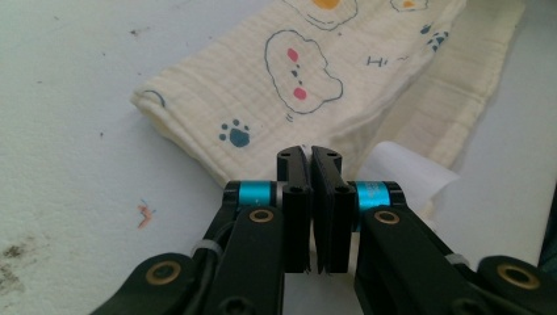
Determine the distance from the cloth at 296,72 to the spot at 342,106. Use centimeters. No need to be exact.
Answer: approx 4 cm
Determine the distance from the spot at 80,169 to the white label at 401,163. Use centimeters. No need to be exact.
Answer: approx 16 cm
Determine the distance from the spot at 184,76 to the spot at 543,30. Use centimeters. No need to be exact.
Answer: approx 28 cm
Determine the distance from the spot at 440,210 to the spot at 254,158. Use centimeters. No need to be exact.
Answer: approx 9 cm
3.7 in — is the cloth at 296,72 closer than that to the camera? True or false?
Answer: false
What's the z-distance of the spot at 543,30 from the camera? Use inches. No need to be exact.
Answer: Maybe 9 in.
